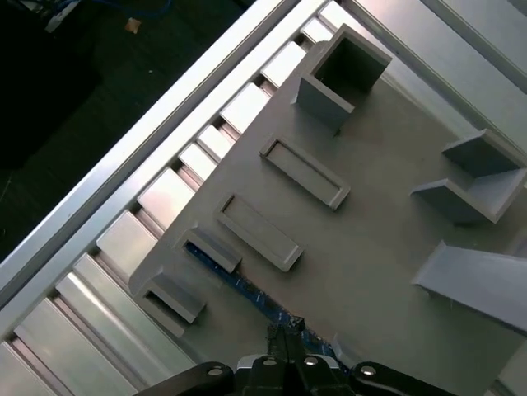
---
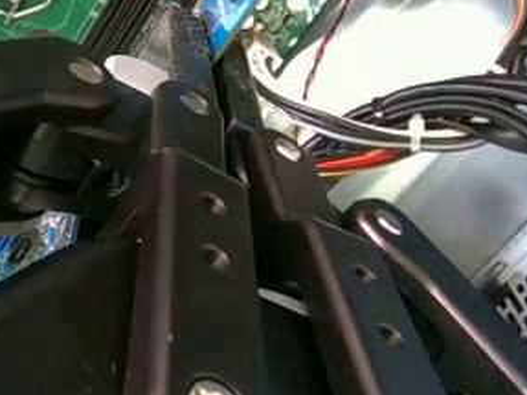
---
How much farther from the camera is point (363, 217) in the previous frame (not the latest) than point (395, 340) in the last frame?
10.9 cm
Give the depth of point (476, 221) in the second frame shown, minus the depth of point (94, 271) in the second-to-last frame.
13.0 cm
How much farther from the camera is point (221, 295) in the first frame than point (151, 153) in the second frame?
9.9 cm
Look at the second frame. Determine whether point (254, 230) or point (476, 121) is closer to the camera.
point (254, 230)
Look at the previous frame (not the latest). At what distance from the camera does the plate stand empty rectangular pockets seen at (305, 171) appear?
~19.7 cm
